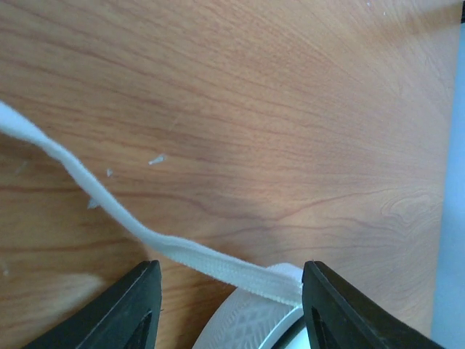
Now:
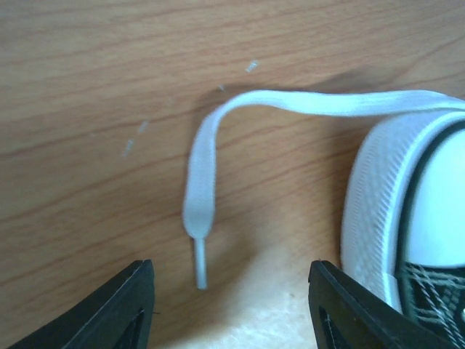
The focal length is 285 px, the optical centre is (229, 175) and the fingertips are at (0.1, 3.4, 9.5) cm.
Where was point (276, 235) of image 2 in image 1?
out of view
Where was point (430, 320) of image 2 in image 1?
out of view
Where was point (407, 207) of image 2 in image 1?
out of view
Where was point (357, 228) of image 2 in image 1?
out of view
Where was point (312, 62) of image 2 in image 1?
[221, 178]
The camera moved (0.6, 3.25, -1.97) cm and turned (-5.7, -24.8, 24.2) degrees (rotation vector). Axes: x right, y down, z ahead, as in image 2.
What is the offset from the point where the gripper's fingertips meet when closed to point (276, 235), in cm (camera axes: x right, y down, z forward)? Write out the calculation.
In image 1: out of view, so can't triangulate
Depth ≈ 11.7 cm
Right of the camera = (x - centre x) * depth / focal length = (276 - 229) * 11.7 / 285 = 1.9 cm
Down from the camera = (y - centre y) * depth / focal length = (235 - 175) * 11.7 / 285 = 2.5 cm
Offset = (right, down, depth) - fingertips = (1.9, 2.5, 11.7) - (0.1, 3.4, 9.5) = (1.8, -0.9, 2.2) cm
Between the fingers? no
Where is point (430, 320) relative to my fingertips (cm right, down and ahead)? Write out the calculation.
In image 1: out of view, so can't triangulate
Depth ≈ 9.8 cm
Right of the camera = (x - centre x) * depth / focal length = (430 - 229) * 9.8 / 285 = 6.9 cm
Down from the camera = (y - centre y) * depth / focal length = (320 - 175) * 9.8 / 285 = 5.0 cm
Offset = (right, down, depth) - fingertips = (6.9, 5.0, 9.8) - (0.1, 3.4, 9.5) = (6.8, 1.6, 0.3) cm
Between the fingers? no
